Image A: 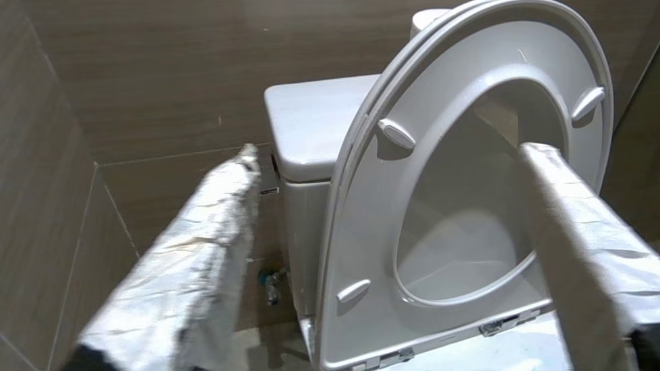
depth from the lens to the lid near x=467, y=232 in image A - 56.0cm.
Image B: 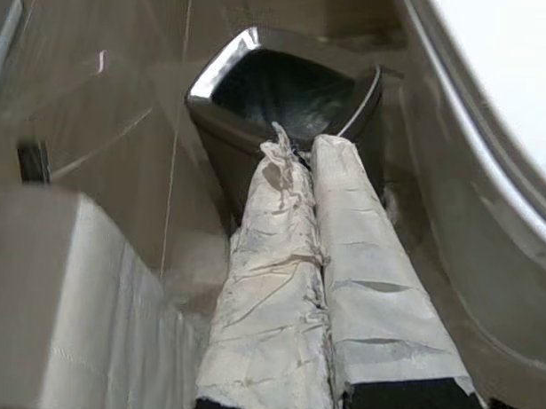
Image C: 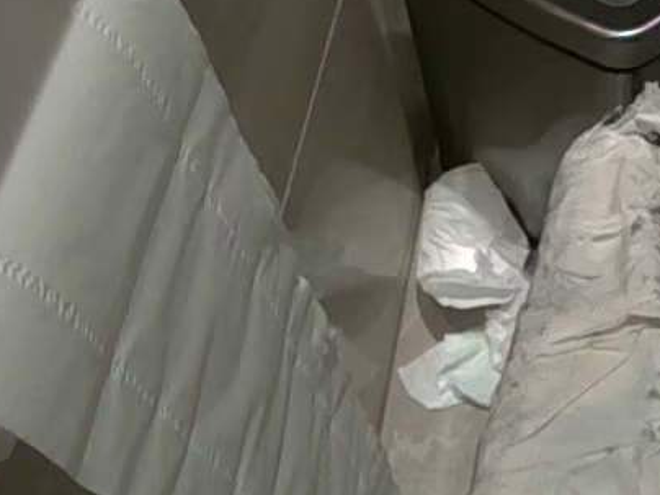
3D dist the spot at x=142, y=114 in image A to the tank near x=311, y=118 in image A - 30.1cm.
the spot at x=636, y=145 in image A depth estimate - 96.5cm.
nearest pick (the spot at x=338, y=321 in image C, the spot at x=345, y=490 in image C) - The spot at x=345, y=490 in image C.
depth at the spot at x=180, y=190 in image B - 73.3cm.
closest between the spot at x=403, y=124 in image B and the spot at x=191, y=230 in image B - The spot at x=191, y=230 in image B.
